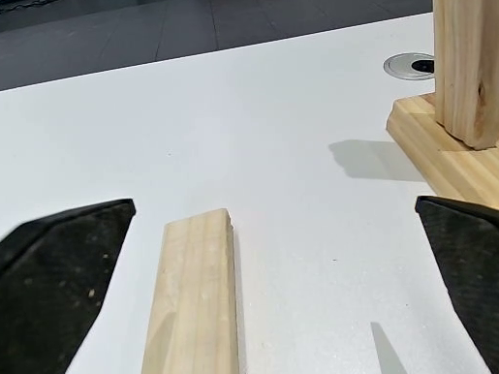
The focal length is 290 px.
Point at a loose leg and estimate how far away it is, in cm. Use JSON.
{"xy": [190, 324], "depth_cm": 13.2}
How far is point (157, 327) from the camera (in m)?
0.13
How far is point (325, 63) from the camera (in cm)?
36.2
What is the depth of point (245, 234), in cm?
19.0
